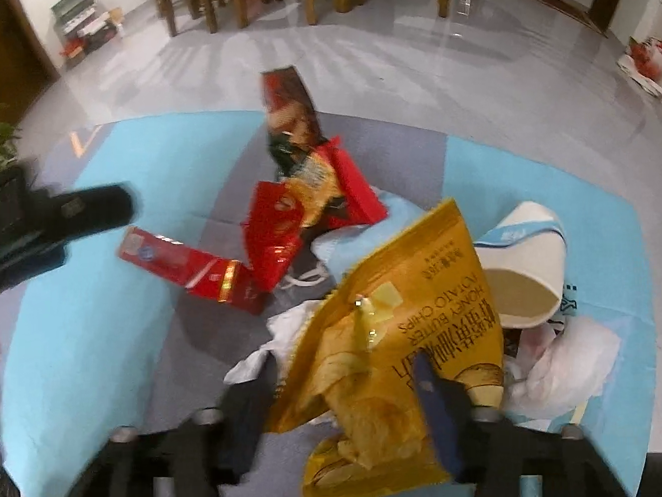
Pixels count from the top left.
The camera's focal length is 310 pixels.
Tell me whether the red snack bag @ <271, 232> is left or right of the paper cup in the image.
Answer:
left
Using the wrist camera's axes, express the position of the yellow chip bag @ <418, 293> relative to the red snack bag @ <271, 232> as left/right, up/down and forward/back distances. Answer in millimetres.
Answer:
71 mm to the right; 32 mm down; 55 mm back
